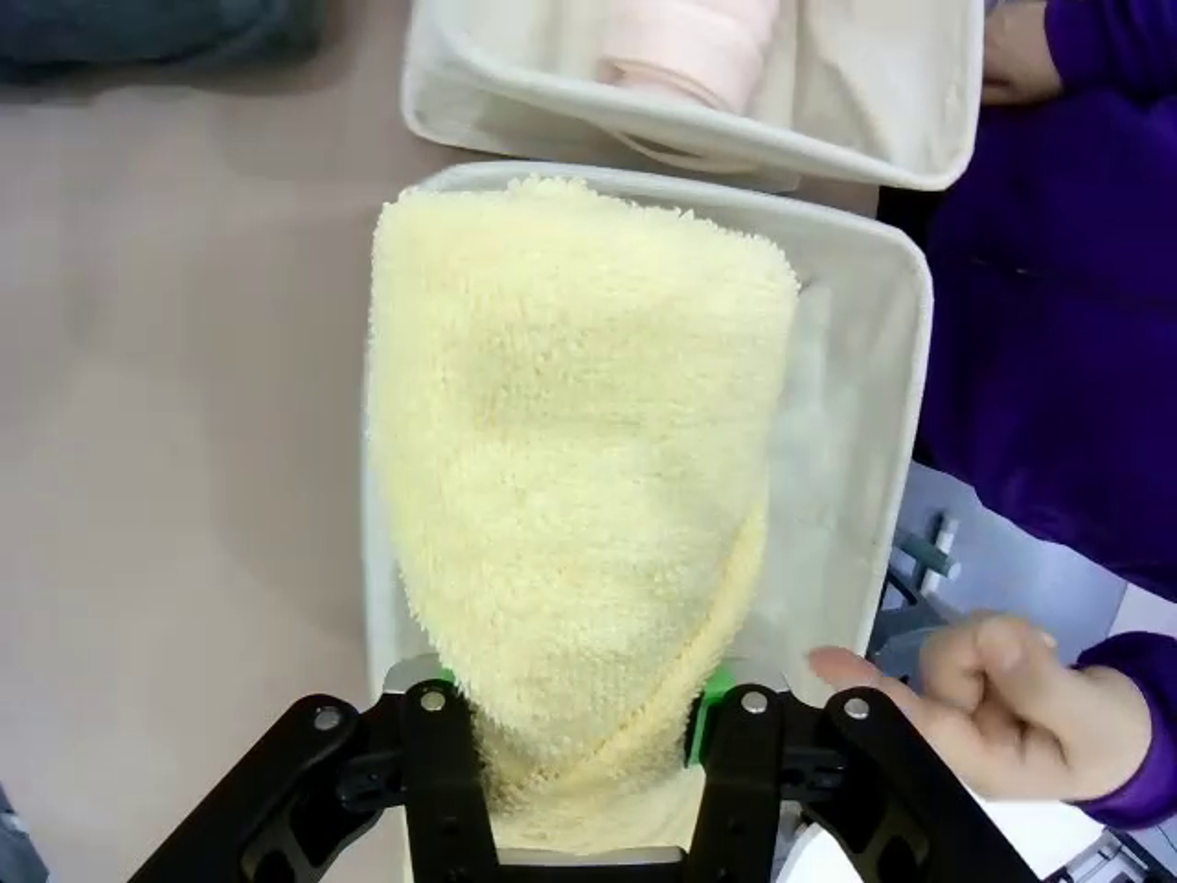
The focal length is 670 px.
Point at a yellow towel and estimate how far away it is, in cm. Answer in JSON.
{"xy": [578, 357], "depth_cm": 9.3}
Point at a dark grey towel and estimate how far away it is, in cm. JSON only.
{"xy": [190, 35], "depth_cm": 19.6}
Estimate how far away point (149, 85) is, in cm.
23.6
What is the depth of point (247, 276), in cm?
28.2
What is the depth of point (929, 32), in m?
0.232
